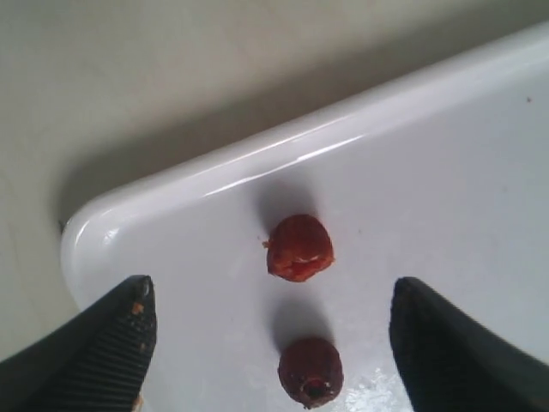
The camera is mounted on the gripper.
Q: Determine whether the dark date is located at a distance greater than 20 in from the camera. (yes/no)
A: No
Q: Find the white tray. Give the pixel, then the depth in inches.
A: (446, 138), 6.7 in
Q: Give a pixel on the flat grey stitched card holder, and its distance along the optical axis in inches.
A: I don't see any flat grey stitched card holder in this image.
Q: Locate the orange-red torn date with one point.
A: (298, 246)
